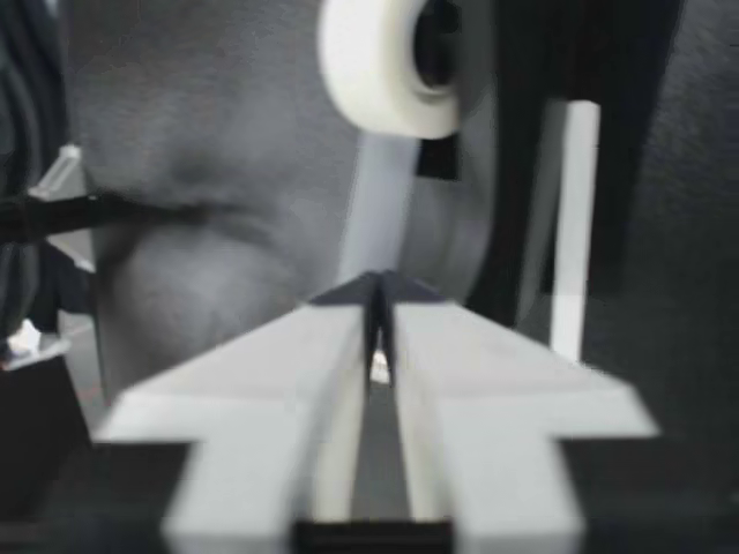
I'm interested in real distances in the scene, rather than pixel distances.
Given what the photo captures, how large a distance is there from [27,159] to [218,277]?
0.40 m

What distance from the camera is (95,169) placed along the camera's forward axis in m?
0.41

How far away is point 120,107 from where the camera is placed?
15.13 inches

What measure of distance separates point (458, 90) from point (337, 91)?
3.2cm

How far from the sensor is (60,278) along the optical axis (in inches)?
27.99

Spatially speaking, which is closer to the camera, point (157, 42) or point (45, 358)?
point (157, 42)

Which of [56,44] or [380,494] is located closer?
[380,494]

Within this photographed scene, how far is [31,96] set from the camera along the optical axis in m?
0.66

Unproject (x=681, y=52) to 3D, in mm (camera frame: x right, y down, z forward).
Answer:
(83, -62, 194)

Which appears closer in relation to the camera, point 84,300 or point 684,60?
point 684,60

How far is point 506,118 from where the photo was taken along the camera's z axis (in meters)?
0.19

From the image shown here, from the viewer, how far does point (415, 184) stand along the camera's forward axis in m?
0.21

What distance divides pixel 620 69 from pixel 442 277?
0.08m

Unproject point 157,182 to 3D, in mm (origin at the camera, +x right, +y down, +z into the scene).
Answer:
(-107, -54, 376)

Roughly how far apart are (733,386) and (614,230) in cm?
5.5

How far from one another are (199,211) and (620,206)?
0.21 m

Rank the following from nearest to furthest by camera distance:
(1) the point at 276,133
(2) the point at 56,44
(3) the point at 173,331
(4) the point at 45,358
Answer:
(1) the point at 276,133
(3) the point at 173,331
(2) the point at 56,44
(4) the point at 45,358

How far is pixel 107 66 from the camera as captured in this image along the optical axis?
38.4 centimetres

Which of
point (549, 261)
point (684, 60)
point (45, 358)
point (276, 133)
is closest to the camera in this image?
point (684, 60)

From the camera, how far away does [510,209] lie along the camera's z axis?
20.4 cm

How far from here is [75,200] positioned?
0.42m

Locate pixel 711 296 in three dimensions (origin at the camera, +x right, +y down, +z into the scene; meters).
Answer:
(0.095, 0.002, 0.203)
